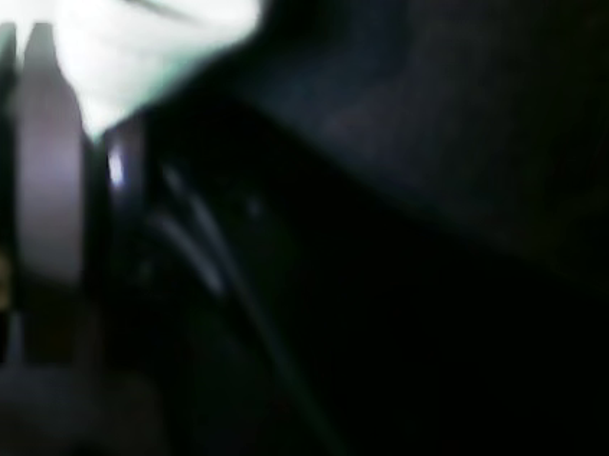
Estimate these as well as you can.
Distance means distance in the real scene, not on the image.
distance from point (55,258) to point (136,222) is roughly 1.1cm
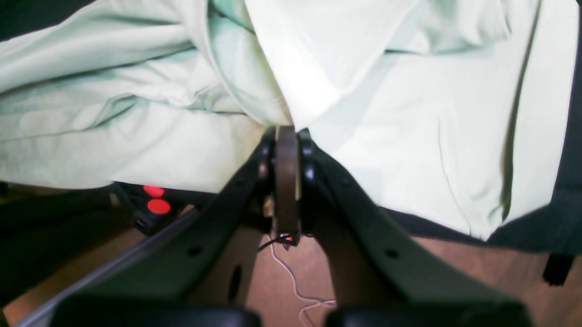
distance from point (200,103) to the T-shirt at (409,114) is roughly 18.4cm
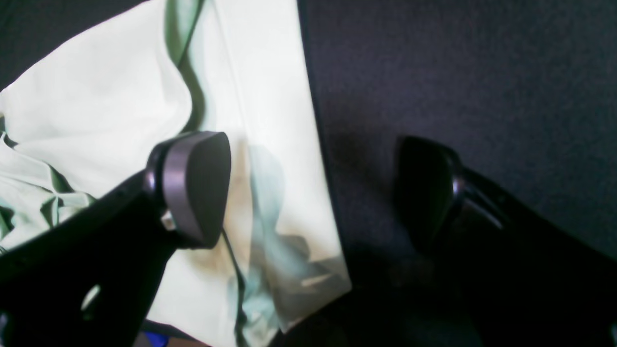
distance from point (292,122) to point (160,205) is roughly 7.8cm
